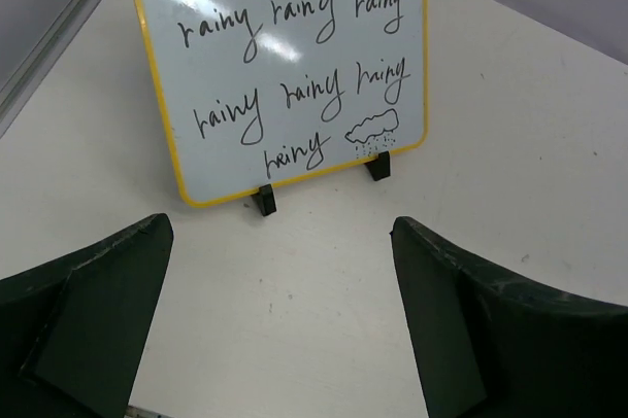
the whiteboard at (289,67) depth along approach from fingertips	25 centimeters
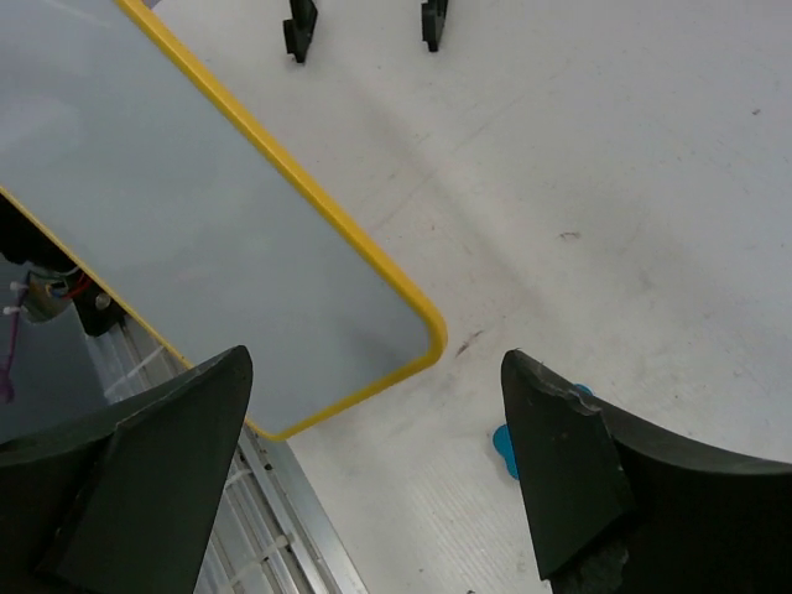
the whiteboard at (133,160) depth along approach from fingertips	10 centimeters
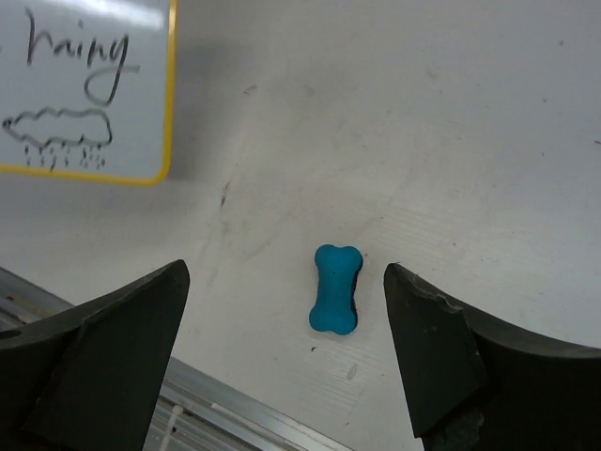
the whiteboard at (88,65) depth along approach from fingertips	17 centimeters
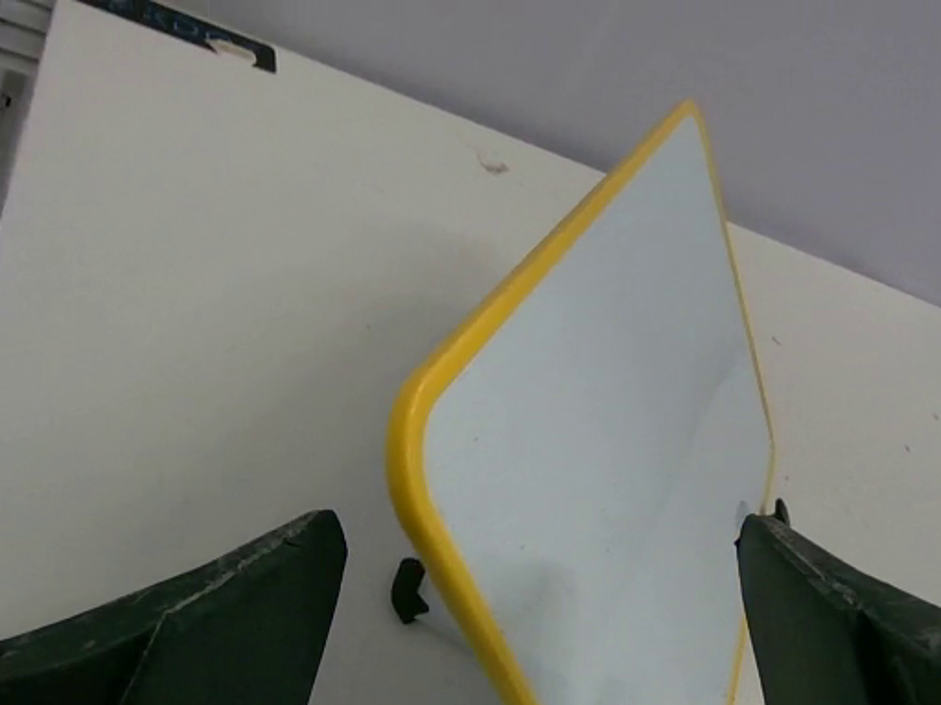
the whiteboard at (590,437) depth along approach from fingertips	5 centimeters
